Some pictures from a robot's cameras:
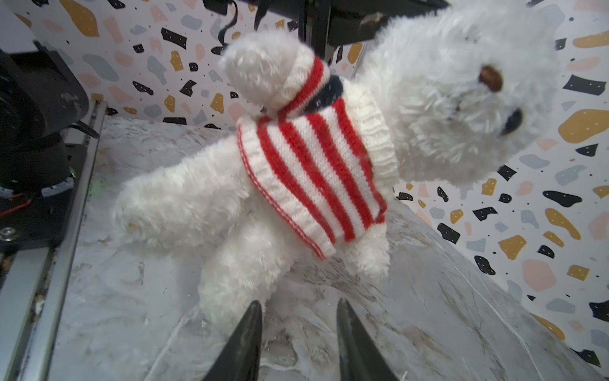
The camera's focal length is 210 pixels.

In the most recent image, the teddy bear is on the right.
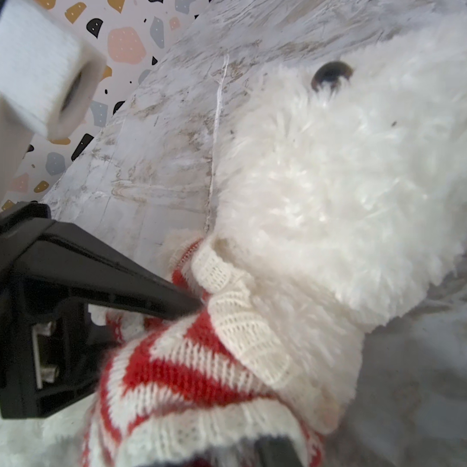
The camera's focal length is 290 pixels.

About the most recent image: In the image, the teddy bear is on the right.
